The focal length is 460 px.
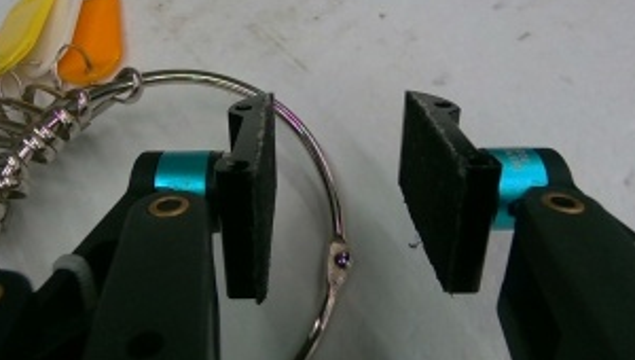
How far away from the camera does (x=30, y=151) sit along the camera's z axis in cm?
11.1

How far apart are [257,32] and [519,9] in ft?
0.282

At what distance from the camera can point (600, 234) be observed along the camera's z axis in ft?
0.212

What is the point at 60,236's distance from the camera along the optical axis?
0.388ft

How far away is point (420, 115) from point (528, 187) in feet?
0.077

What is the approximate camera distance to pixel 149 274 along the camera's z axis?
0.059m

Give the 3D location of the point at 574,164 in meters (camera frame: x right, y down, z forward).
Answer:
(0.067, -0.004, 0.122)

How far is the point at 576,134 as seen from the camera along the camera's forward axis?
4.96 inches

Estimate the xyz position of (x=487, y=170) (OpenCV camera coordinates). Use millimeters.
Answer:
(27, -2, 73)

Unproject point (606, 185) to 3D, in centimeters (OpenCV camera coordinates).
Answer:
(7.3, 0.1, 11.9)

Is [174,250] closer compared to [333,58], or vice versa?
[174,250]

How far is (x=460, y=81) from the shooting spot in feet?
0.446

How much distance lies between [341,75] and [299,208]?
4.6cm

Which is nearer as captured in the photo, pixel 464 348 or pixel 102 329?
pixel 102 329

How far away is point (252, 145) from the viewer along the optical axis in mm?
81

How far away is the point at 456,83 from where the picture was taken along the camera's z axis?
0.135 m

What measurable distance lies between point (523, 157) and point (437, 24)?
3.26 inches

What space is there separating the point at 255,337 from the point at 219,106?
0.219 ft

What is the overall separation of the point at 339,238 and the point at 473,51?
0.074 metres

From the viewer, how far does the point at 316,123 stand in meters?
0.131

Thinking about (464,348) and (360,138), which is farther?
(360,138)

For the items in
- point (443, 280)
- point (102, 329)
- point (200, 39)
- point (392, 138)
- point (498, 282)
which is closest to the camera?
point (102, 329)

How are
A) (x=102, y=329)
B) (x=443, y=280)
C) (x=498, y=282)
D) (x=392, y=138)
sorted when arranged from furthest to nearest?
(x=392, y=138), (x=498, y=282), (x=443, y=280), (x=102, y=329)
